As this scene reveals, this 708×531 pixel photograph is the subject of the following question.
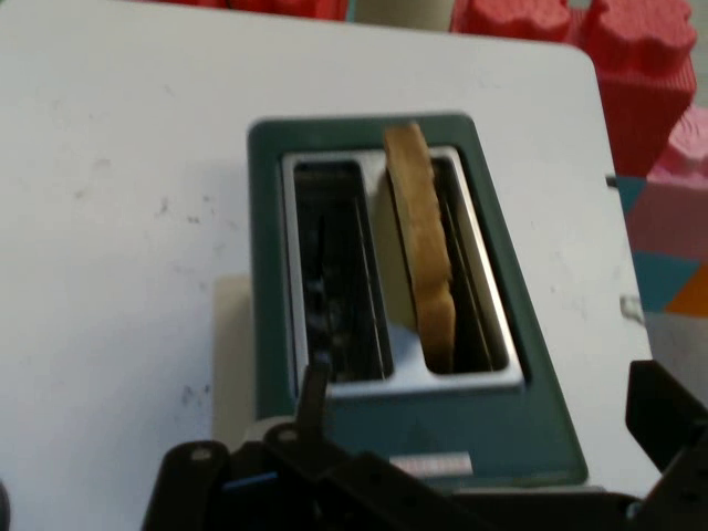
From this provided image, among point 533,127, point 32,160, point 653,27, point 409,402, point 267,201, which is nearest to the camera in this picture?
point 409,402

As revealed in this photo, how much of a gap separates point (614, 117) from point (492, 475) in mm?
719

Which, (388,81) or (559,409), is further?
(388,81)

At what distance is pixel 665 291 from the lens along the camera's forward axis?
3.701 feet

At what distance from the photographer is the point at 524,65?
0.657 meters

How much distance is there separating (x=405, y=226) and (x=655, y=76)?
0.676 metres

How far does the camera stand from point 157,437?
1.355ft

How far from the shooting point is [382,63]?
0.648 metres

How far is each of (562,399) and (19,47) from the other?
1.959ft

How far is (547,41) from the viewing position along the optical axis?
81.3 cm

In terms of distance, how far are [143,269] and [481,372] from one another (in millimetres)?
287

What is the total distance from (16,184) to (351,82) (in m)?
0.300

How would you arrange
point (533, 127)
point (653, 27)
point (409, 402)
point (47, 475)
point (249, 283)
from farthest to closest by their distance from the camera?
point (653, 27), point (533, 127), point (249, 283), point (47, 475), point (409, 402)

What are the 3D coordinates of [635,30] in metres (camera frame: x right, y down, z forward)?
(0.331, -0.277, 0.796)

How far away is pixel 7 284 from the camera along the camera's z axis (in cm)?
47.5

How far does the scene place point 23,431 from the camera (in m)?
0.412

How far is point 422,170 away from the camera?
0.897 feet

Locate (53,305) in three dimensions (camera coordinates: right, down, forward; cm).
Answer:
(-20.8, 2.9, 46.6)

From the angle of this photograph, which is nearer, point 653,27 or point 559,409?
point 559,409

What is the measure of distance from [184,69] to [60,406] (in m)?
0.341

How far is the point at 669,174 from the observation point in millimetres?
925

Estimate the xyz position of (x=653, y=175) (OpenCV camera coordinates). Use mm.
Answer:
(410, -123, 928)

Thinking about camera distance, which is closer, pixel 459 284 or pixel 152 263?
pixel 459 284
